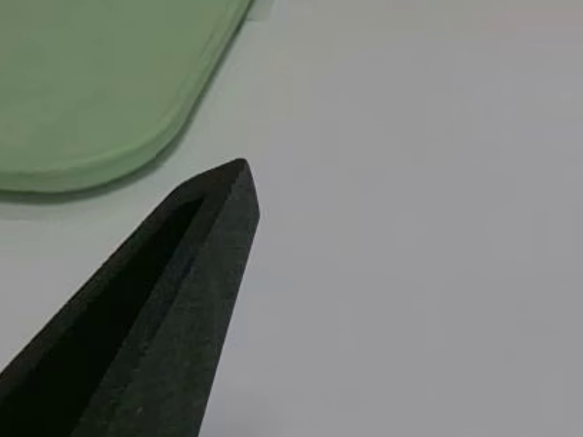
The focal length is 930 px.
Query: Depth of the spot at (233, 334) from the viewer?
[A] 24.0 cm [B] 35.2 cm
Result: A
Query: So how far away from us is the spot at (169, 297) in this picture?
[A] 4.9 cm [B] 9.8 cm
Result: B
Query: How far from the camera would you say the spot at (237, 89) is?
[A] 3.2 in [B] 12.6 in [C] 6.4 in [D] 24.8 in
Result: B
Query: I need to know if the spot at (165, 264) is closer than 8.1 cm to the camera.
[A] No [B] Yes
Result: A
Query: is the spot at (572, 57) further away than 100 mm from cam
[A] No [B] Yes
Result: B
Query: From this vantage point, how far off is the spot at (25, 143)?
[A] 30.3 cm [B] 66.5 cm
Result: A
